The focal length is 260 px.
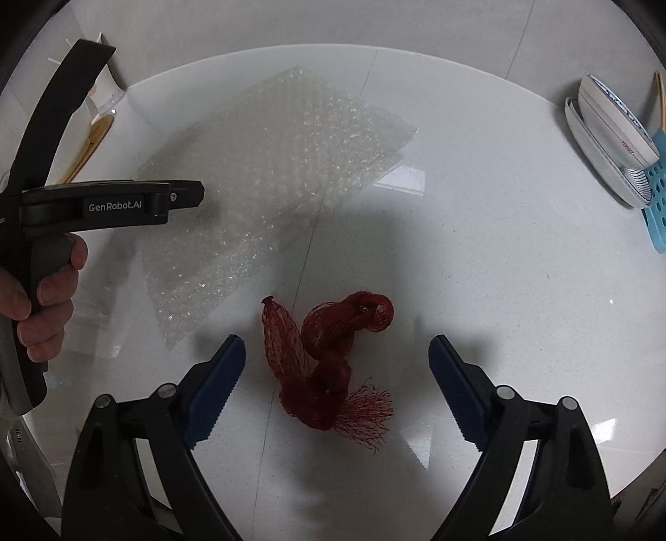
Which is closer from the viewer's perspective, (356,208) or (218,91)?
(356,208)

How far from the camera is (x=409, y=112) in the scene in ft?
0.654

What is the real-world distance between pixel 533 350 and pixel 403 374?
9.4 centimetres

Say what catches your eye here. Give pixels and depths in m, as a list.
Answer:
- twisted red netting (329, 366): 0.111 m

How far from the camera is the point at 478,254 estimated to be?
15.2 centimetres

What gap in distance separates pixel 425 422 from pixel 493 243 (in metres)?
0.125

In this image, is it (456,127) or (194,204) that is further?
(456,127)

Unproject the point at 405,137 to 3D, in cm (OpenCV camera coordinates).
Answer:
(5.5, -11.2, 18.7)

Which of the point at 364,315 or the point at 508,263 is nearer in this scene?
the point at 364,315

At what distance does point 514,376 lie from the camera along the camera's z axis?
125mm

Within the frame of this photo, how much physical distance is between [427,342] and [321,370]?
0.063 m

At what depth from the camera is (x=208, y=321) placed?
0.144m

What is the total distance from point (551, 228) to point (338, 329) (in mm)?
192

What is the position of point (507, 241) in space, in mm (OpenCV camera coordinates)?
(120, -22, 154)

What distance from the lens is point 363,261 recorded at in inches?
6.02

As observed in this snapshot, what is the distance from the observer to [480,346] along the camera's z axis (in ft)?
0.437

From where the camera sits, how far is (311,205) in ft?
0.545

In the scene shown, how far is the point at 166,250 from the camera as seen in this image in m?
0.160
